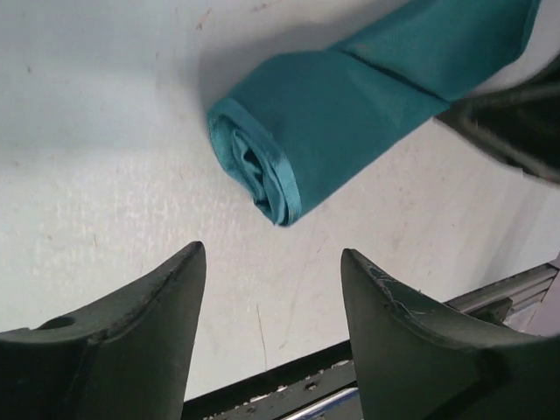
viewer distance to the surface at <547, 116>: 0.238m
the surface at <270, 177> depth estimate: 0.182m
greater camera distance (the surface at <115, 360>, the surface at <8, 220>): The surface at <8, 220>
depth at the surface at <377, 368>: 0.096m
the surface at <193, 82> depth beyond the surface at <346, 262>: 0.044m
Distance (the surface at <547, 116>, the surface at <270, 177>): 0.187m
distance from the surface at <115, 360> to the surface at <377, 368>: 0.063m
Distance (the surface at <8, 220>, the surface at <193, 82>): 0.100m
